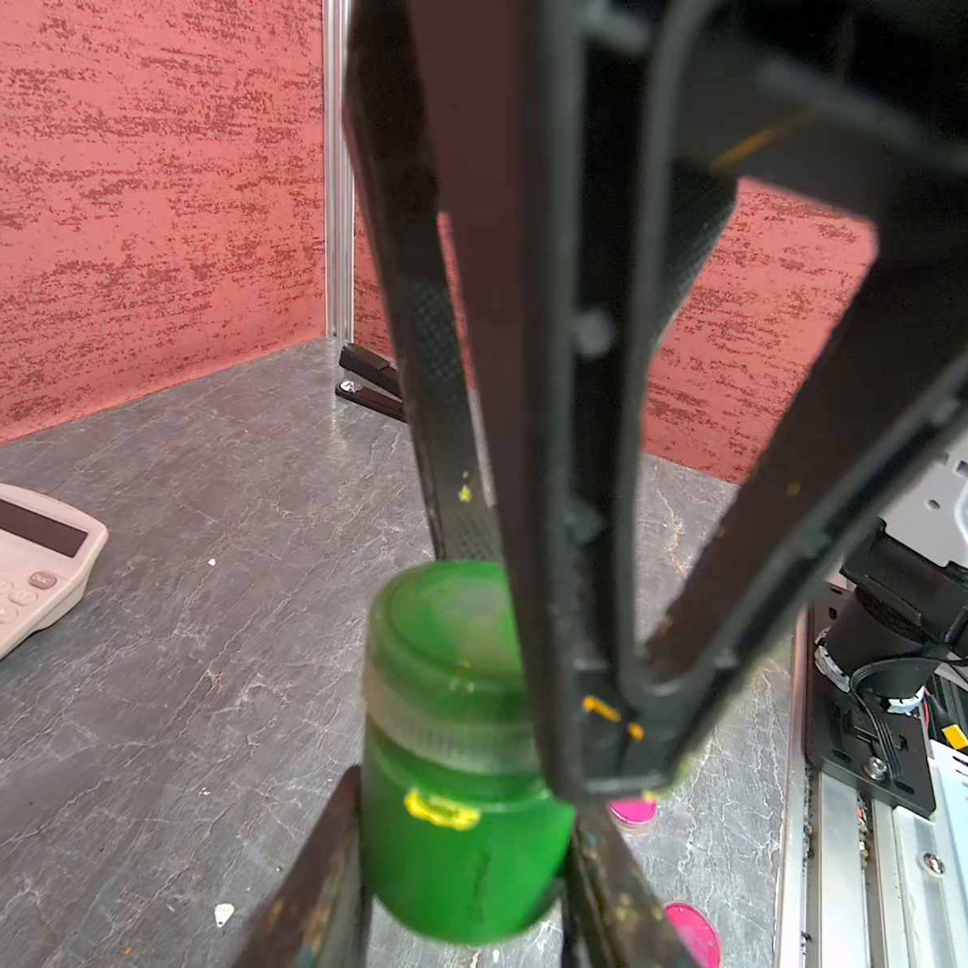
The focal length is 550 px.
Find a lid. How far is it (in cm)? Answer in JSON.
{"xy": [443, 653], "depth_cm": 6.6}
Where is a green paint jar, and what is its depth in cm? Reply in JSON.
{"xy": [464, 821], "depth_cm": 6.5}
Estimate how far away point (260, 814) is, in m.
0.291
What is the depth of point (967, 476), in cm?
27.9
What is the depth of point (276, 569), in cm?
44.0
